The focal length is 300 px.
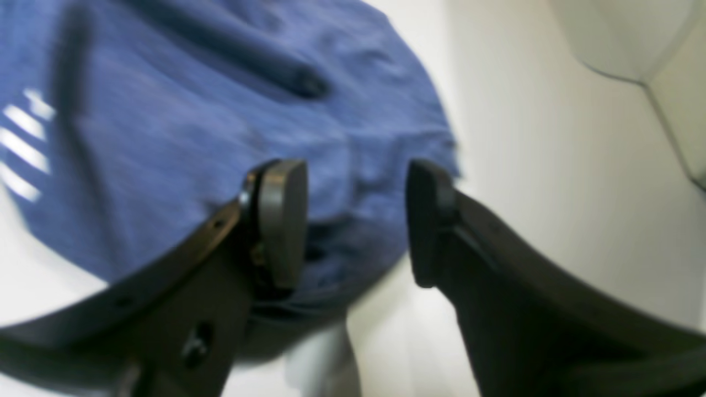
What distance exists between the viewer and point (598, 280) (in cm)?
17.4

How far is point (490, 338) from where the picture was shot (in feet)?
0.228

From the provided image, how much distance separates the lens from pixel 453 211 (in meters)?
0.080

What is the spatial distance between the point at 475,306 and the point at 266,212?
59 millimetres

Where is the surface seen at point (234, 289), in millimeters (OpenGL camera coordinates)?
(-32, -24, -81)

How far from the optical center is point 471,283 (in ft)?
0.243

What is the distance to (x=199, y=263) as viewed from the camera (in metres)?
0.066

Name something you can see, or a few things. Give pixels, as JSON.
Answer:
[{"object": "blue t-shirt", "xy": [193, 110]}]

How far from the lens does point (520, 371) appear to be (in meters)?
0.061

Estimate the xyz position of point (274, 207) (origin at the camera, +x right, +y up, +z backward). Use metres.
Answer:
(-0.021, -0.002, -0.082)

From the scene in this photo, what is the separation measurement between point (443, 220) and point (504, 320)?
0.089 ft

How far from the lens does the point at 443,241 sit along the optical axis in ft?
0.271

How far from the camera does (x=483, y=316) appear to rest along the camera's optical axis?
0.071 m
